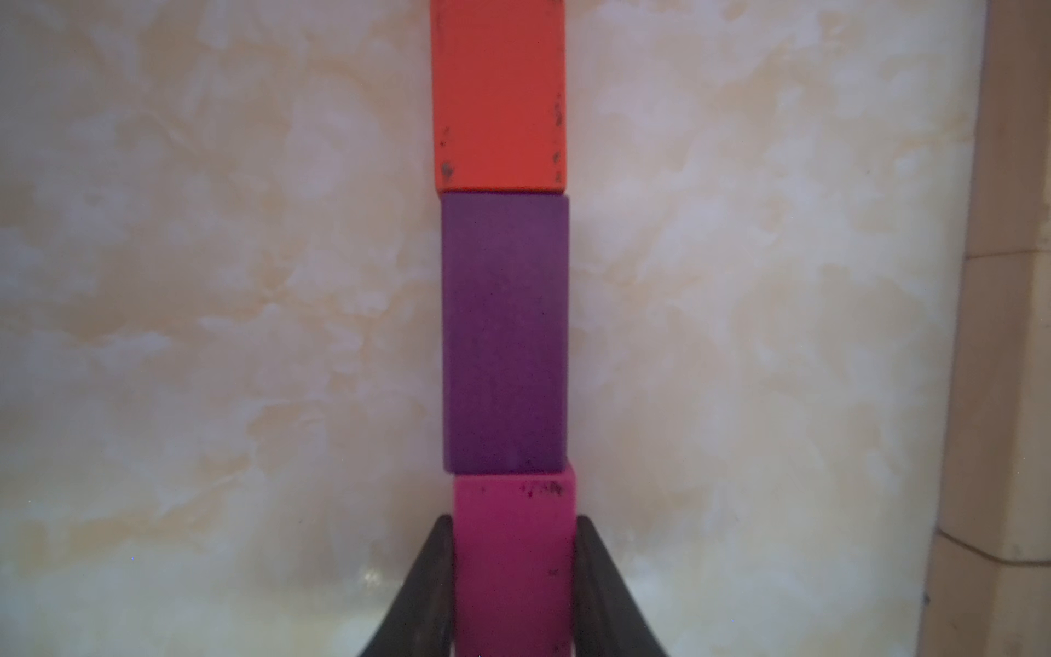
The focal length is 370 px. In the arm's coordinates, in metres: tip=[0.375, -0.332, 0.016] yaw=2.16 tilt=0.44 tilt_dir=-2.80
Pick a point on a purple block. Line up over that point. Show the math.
Purple block: pixel (505, 234)
Going straight down, the gripper lands at: (514, 534)
Error right in the picture ~ -0.002 m
Error up in the picture ~ 0.070 m
Picture right, in the arm's axes = (cos(yaw), sin(yaw)) = (cos(2.16), sin(2.16)) = (-0.556, 0.831)
Picture up, in the arm's axes = (-sin(yaw), cos(yaw)) = (-0.831, -0.556)
Move = error right * picture right + error up * picture up = -0.002 * (-0.556, 0.831) + 0.070 * (-0.831, -0.556) = (-0.057, -0.041) m
Goal = tip + move = (0.375, -0.332) + (-0.057, -0.041) = (0.318, -0.373) m
Distance to move = sqrt((-0.057)**2 + (-0.041)**2) = 0.070 m
Lined up before moving (within 0.02 m)? 0.070 >= 0.02, so no
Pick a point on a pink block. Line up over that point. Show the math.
Pink block: pixel (512, 512)
Going straight down, the gripper lands at: (514, 534)
Error right in the picture ~ -0.002 m
Error up in the picture ~ 0.012 m
Picture right, in the arm's axes = (cos(yaw), sin(yaw)) = (cos(2.16), sin(2.16)) = (-0.556, 0.831)
Picture up, in the arm's axes = (-sin(yaw), cos(yaw)) = (-0.831, -0.556)
Move = error right * picture right + error up * picture up = -0.002 * (-0.556, 0.831) + 0.012 * (-0.831, -0.556) = (-0.009, -0.008) m
Goal = tip + move = (0.375, -0.332) + (-0.009, -0.008) = (0.366, -0.340) m
Distance to move = sqrt((-0.009)**2 + (-0.008)**2) = 0.012 m
Lined up before moving (within 0.02 m)? 0.012 < 0.02, so yes
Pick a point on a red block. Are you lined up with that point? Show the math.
Red block: pixel (498, 42)
Going straight down, the gripper lands at: (514, 534)
Error right in the picture ~ -0.003 m
Error up in the picture ~ 0.108 m
Picture right, in the arm's axes = (cos(yaw), sin(yaw)) = (cos(2.16), sin(2.16)) = (-0.556, 0.831)
Picture up, in the arm's axes = (-sin(yaw), cos(yaw)) = (-0.831, -0.556)
Move = error right * picture right + error up * picture up = -0.003 * (-0.556, 0.831) + 0.108 * (-0.831, -0.556) = (-0.088, -0.063) m
Goal = tip + move = (0.375, -0.332) + (-0.088, -0.063) = (0.287, -0.395) m
Distance to move = sqrt((-0.088)**2 + (-0.063)**2) = 0.108 m
Lined up (within 0.02 m)? 0.108 >= 0.02, so no
